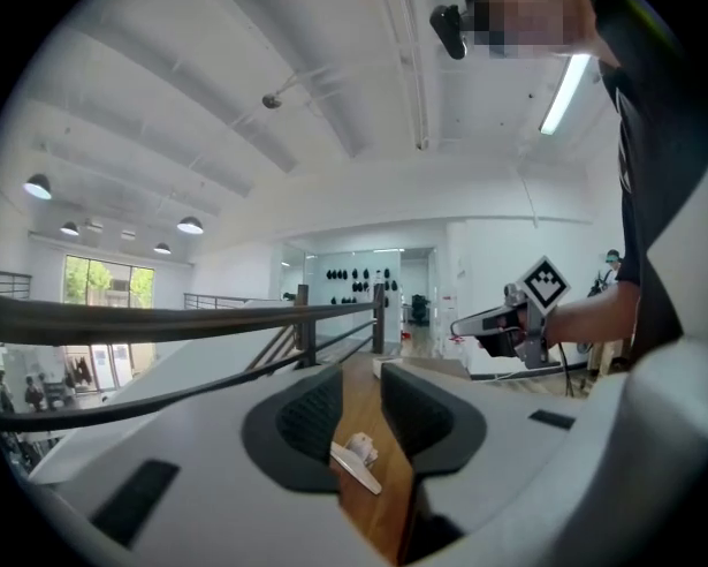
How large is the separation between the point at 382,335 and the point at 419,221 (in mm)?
1704

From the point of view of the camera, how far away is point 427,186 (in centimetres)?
220.3

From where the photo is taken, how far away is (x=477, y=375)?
188.0 centimetres

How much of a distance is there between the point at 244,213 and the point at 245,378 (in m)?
4.459

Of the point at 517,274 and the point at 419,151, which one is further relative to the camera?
the point at 419,151

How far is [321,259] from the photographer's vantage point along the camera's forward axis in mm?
5029

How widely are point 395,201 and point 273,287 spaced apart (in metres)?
2.932

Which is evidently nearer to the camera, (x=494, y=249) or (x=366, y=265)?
(x=494, y=249)

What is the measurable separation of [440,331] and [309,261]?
386.3cm

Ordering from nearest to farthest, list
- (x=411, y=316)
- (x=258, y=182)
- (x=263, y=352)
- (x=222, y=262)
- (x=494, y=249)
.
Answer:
(x=494, y=249), (x=263, y=352), (x=258, y=182), (x=222, y=262), (x=411, y=316)

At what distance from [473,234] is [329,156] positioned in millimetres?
2826

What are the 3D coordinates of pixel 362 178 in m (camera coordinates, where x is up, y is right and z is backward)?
(1.767, 0.125, -2.616)

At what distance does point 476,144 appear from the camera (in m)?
1.921

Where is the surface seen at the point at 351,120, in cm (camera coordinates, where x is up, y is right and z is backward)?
(245.4, -5.6, -200.7)

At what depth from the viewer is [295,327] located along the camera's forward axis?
2.908 m

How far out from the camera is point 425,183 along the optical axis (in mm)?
2221

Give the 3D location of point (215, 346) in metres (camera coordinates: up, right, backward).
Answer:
(-0.712, -1.553, -1.604)

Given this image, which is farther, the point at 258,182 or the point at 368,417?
the point at 258,182

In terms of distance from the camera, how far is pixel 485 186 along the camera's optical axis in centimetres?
187.9

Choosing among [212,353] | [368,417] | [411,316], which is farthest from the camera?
[411,316]

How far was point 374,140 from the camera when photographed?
92.84 inches

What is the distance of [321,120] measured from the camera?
1851 mm

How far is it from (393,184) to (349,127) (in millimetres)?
1183
